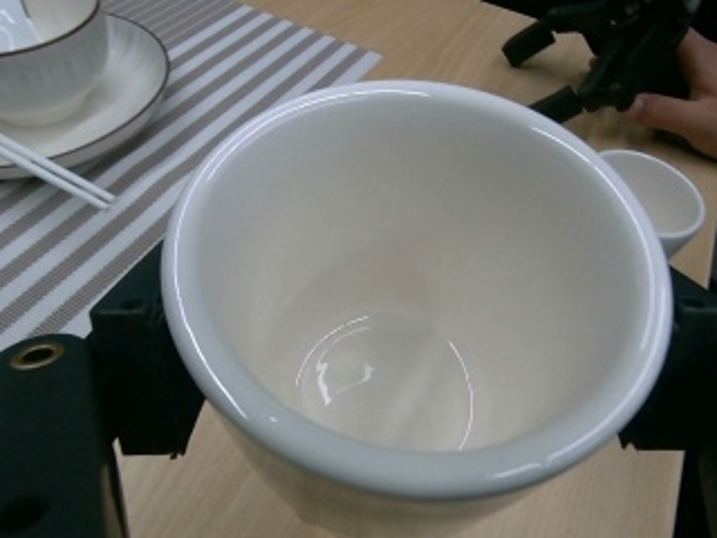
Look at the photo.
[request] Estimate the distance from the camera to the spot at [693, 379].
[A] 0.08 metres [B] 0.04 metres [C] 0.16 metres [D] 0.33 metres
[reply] A
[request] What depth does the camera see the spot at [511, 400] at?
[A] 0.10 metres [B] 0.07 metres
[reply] A
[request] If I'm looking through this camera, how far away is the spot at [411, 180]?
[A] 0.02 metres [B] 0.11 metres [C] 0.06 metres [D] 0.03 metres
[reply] B
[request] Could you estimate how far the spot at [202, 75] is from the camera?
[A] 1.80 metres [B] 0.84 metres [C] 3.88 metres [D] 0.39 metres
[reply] D
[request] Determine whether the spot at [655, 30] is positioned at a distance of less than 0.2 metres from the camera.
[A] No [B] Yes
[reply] A
